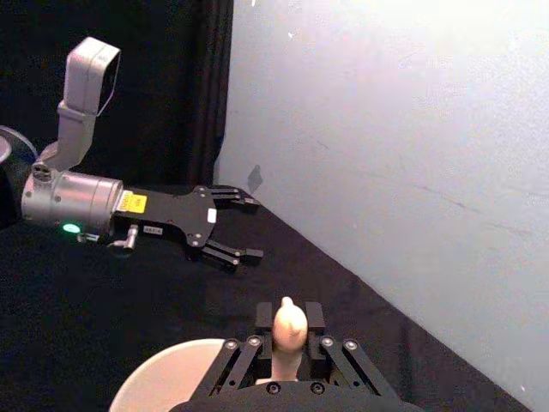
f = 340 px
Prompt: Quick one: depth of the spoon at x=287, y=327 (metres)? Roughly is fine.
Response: Roughly 0.14 metres

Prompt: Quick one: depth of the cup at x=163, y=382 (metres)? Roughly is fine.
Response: Roughly 0.25 metres

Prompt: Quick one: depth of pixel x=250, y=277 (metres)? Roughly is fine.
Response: Roughly 0.51 metres

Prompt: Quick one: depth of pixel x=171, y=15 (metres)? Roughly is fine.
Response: Roughly 0.82 metres

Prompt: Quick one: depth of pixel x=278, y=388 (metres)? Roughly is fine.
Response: Roughly 0.10 metres

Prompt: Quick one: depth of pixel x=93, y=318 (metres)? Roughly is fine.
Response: Roughly 0.38 metres

